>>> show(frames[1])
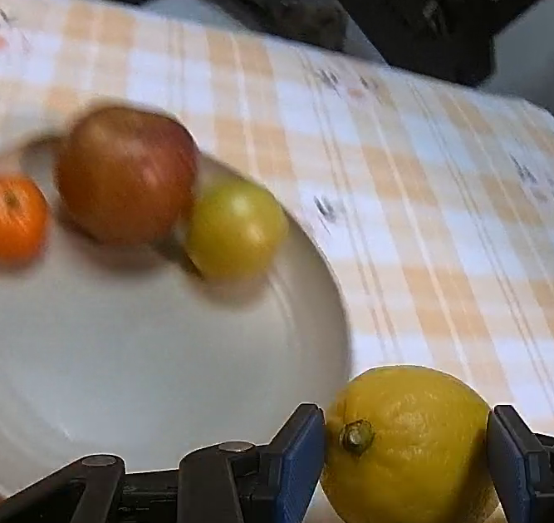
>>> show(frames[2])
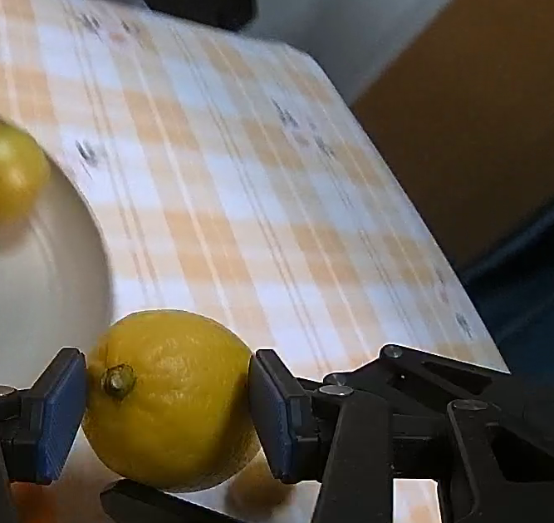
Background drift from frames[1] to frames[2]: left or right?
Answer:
Left
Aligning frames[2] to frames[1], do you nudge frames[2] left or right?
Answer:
Right
